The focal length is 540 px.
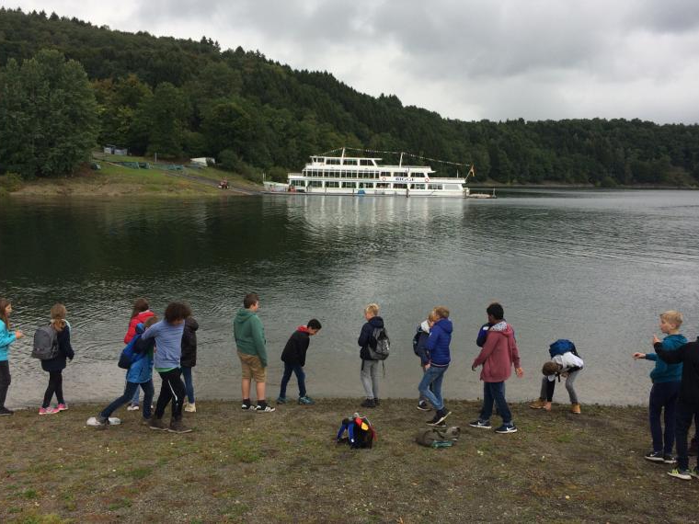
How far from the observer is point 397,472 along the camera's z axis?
8.14 meters

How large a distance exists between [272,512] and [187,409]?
4.91 metres

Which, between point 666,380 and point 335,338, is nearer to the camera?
point 666,380

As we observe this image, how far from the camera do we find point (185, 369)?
1095 centimetres

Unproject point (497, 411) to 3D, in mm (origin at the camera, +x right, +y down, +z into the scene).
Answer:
(3117, 3153, 11197)

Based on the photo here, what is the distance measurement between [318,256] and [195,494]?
93.8ft

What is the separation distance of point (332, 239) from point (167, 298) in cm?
2311

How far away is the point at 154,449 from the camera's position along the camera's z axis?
9.04 m

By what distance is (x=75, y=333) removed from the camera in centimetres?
1818

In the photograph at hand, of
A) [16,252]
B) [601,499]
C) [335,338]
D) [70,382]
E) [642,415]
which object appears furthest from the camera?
[16,252]

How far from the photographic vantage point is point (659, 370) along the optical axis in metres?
8.46

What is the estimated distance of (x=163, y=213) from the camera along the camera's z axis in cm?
5948

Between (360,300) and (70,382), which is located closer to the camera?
(70,382)

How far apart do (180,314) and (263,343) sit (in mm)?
1882

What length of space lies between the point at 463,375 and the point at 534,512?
7.97 m

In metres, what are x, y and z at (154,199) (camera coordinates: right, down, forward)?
(-28.08, -8.97, 78.43)

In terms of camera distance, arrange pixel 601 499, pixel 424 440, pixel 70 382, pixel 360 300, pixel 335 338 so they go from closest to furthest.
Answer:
pixel 601 499
pixel 424 440
pixel 70 382
pixel 335 338
pixel 360 300

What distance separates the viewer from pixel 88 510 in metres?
6.89

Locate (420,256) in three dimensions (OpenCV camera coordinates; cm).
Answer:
(508, -42, 3791)

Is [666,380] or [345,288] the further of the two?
[345,288]

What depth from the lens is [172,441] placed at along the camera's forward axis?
941cm

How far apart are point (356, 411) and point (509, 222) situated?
5759cm

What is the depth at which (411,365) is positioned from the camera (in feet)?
51.4
